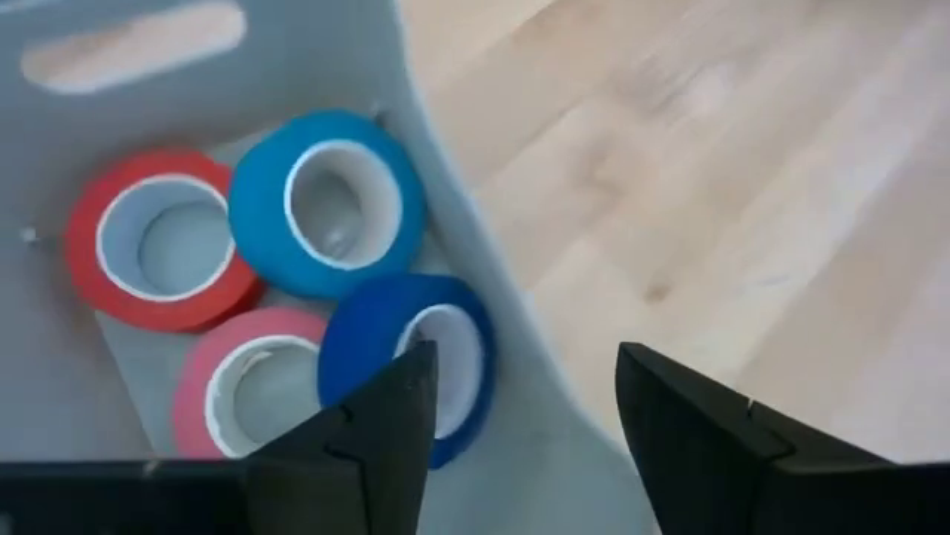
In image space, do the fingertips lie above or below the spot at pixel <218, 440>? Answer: Above.
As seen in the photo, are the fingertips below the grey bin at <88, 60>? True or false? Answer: True.
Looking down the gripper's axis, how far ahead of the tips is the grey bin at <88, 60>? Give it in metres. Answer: 0.05
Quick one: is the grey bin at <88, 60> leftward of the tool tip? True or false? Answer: True.
